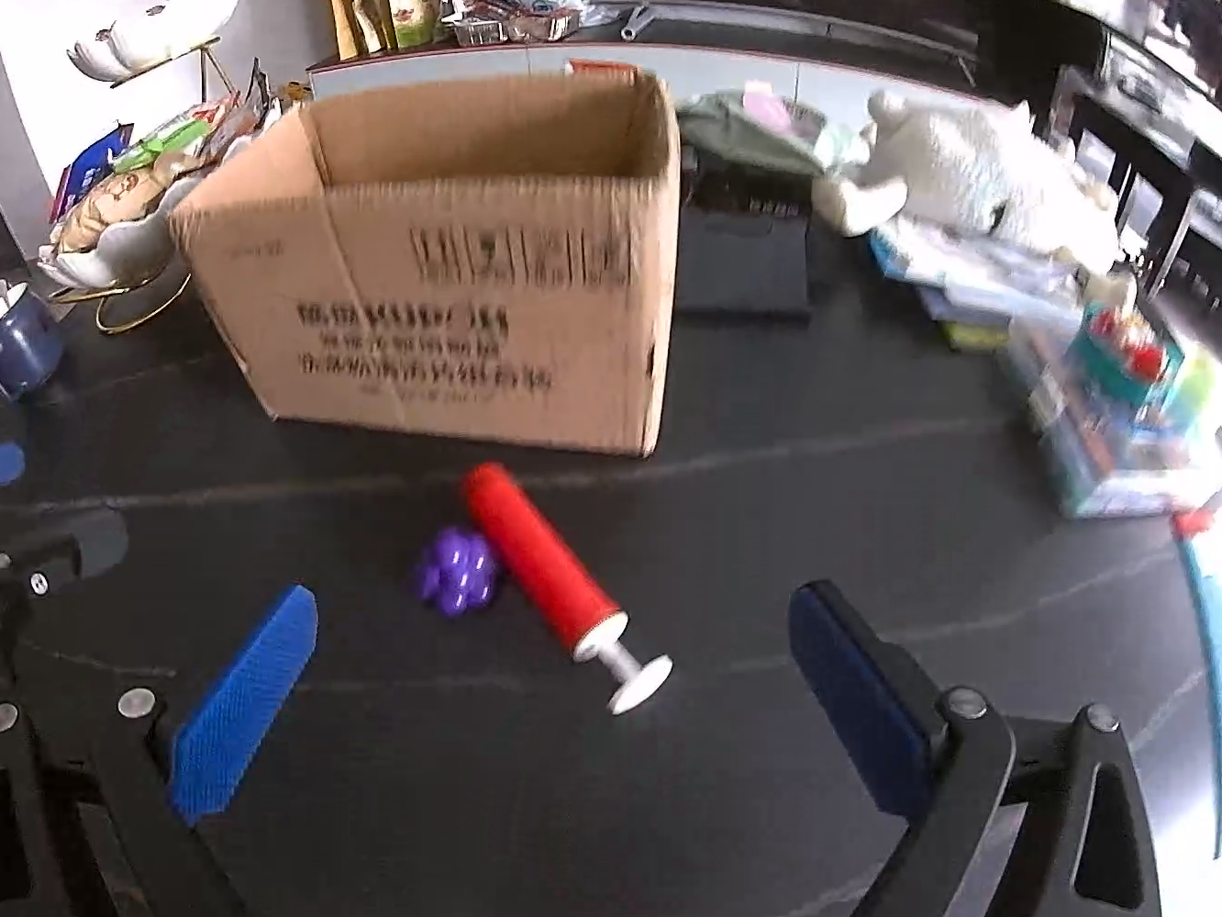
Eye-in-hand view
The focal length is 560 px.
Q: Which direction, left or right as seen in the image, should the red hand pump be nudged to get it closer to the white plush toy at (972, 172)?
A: Right
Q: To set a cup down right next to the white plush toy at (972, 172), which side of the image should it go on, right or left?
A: Right
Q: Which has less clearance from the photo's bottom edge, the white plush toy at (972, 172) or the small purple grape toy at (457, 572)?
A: The small purple grape toy
